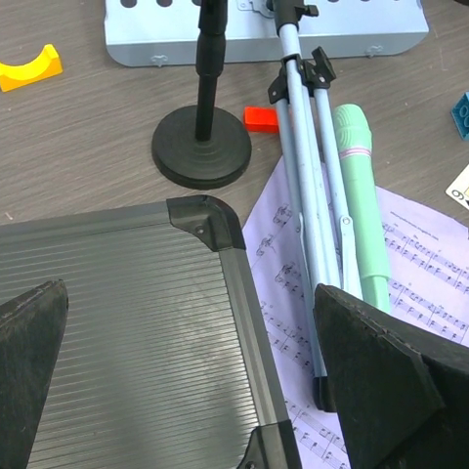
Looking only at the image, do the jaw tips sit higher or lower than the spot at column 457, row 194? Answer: lower
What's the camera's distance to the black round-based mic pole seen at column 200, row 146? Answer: about 0.449 m
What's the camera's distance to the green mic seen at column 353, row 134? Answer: about 0.439 m
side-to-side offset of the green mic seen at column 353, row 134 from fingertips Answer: 0.168 m right
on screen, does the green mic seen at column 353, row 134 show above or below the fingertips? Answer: above
